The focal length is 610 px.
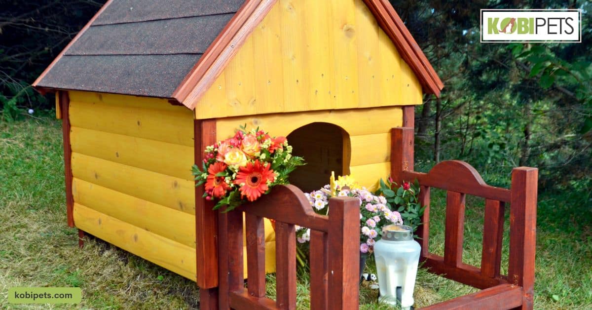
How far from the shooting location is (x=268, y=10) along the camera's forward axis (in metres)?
2.90

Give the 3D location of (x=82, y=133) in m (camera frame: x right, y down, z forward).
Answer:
(-1.41, -0.14, 4.00)

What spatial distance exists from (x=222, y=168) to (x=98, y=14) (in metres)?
2.28

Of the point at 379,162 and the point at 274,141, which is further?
the point at 379,162

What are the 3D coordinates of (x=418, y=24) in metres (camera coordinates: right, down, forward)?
(1.16, -1.24, 5.75)

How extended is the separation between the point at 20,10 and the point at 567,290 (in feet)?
25.0

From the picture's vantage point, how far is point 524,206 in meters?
2.93

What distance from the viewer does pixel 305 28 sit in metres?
3.08

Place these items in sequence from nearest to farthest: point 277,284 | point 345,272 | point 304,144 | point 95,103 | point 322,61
1. point 345,272
2. point 277,284
3. point 322,61
4. point 95,103
5. point 304,144

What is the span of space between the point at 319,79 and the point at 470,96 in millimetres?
4303

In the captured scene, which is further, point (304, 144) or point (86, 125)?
point (304, 144)

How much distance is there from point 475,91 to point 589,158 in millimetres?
1270

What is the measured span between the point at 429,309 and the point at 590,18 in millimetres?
3368

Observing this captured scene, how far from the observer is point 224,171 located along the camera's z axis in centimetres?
261

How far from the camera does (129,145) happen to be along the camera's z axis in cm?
345

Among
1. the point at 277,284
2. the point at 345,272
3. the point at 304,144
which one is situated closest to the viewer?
the point at 345,272

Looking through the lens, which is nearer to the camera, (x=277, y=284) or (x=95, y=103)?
(x=277, y=284)

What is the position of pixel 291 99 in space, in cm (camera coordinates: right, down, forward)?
(-2, -28, 305)

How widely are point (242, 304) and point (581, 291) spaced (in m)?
2.26

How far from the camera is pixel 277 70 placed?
300cm

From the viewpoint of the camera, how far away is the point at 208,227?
2904 mm

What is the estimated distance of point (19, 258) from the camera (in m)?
4.24

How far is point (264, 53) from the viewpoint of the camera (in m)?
2.93
